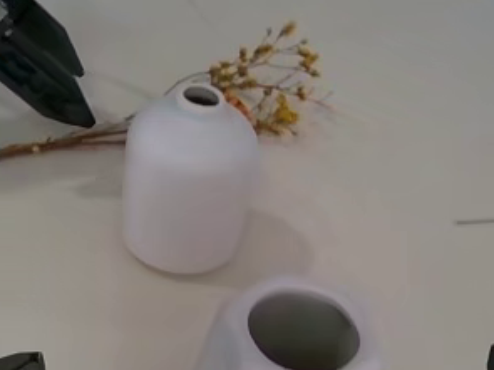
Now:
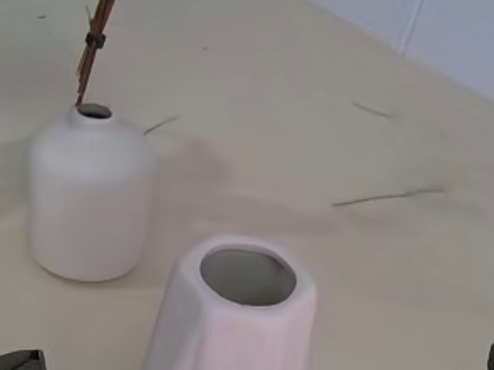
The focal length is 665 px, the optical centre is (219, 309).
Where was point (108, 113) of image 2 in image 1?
[215, 99]
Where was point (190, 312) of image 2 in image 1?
[227, 363]
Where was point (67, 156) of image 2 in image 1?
[166, 144]
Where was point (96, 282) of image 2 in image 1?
[182, 275]
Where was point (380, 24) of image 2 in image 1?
out of view
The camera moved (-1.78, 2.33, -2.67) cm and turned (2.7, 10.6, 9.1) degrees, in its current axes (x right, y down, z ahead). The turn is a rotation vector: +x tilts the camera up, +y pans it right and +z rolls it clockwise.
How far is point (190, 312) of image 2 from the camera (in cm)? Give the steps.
In image 1: (227, 363)
Lens distortion: small
Without the rotation = (227, 363) rotated by (-2.7, -10.6, -9.1) degrees = (114, 404)
Shift in y = 404 - 312 = 92 px
Pixels from centre = 404 - 309 = 95 px
Depth = (focal length * move down - pixels from centre * move ahead) / shift = (665 * 2.33 - 95 * (-2.67)) / 92 = (1549.45 - (-253.65)) / 92 = 1803.1 / 92 = 19.6 cm
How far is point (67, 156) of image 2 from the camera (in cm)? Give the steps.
In image 1: (166, 144)
Lens distortion: small
Without the rotation = (166, 144) rotated by (-2.7, -10.6, -9.1) degrees = (17, 192)
Shift in x = 17 - 67 = -50 px
Pixels from centre = 17 - 219 = -202 px
Depth = (focal length * move right - pixels from centre * move ahead) / shift = (665 * (-1.78) - (-202) * (-2.67)) / (-50) = (-1183.7 - 539.34) / (-50) = -1723.04 / (-50) = 34.5 cm
